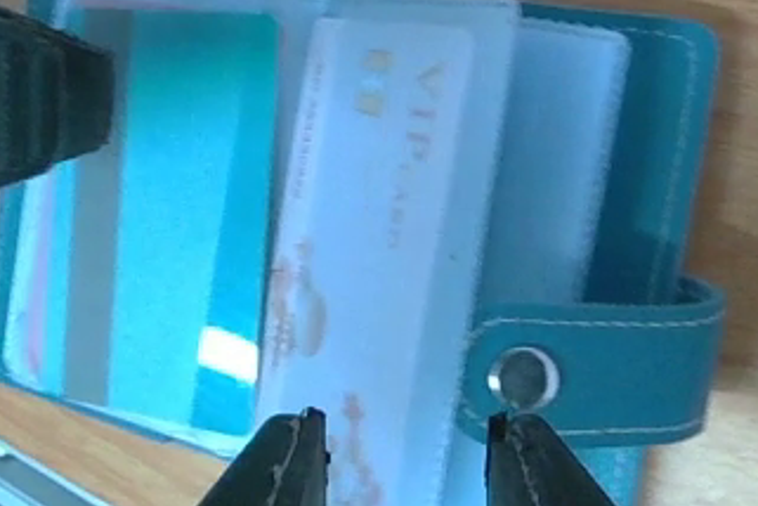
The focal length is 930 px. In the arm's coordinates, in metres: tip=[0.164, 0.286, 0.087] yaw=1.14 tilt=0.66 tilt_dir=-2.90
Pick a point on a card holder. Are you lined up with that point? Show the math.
Card holder: pixel (612, 365)
Going straight down, the gripper lands at: (536, 385)
Offset right in the image ≈ 0.009 m
Offset up in the image ≈ 0.003 m
Image right, in the arm's axes = (cos(yaw), sin(yaw)) = (cos(1.14), sin(1.14)) = (0.418, 0.909)
Image up, in the arm's axes = (-sin(yaw), cos(yaw)) = (-0.909, 0.418)
Move = offset right × image right + offset up × image up = 0.009 × (0.418, 0.909) + 0.003 × (-0.909, 0.418) = (0.001, 0.009) m
Target = tip + move = (0.164, 0.286) + (0.001, 0.009) = (0.165, 0.295) m
Distance to move = √(0.001² + 0.009²) = 0.009 m
Lined up (within 0.02 m)? 0.009 < 0.02, so yes
